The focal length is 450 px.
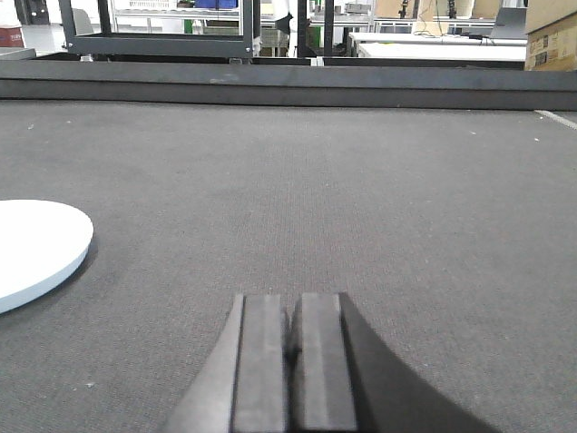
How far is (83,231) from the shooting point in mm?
424

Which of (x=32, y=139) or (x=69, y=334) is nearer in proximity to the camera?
(x=69, y=334)

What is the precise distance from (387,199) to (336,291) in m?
0.207

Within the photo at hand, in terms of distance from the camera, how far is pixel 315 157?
675 millimetres

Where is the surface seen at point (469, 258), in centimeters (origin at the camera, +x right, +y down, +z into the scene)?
(17.2, 4.0, 42.8)

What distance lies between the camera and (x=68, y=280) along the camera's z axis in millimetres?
385

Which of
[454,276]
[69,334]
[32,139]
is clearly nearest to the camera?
[69,334]

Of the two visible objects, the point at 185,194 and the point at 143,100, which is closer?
the point at 185,194

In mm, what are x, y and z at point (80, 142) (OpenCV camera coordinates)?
(-333, -118, 711)

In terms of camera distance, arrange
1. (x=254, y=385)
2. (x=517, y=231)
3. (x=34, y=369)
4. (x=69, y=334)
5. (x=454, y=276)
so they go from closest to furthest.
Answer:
(x=254, y=385), (x=34, y=369), (x=69, y=334), (x=454, y=276), (x=517, y=231)

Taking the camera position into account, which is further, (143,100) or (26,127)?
(143,100)

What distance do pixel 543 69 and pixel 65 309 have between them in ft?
3.766

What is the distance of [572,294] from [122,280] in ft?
1.243

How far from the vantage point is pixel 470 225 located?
488mm

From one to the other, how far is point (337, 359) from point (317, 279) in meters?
0.305

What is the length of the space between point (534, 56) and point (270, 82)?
0.680 meters

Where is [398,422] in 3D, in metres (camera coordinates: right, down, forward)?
(0.016, 0.031, 0.068)

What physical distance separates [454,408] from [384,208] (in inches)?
18.04

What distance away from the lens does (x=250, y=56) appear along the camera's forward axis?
1635mm

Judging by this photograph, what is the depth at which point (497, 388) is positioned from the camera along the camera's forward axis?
289 millimetres

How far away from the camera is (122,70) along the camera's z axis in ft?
3.094

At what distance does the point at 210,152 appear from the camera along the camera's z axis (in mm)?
688

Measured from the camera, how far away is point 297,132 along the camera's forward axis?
785 millimetres
